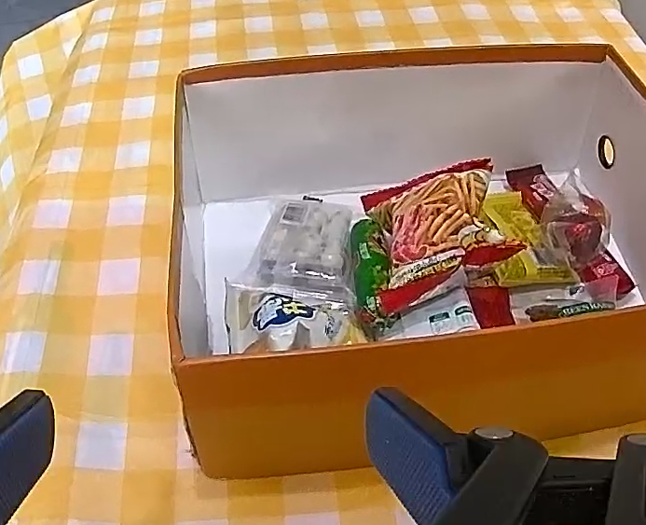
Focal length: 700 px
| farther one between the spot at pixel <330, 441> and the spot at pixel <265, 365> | The spot at pixel <330, 441> |
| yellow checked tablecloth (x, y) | <95, 190> |
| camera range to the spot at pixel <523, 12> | 0.685m |
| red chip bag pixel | <435, 226> |
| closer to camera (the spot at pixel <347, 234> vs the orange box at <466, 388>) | The orange box at <466, 388> |
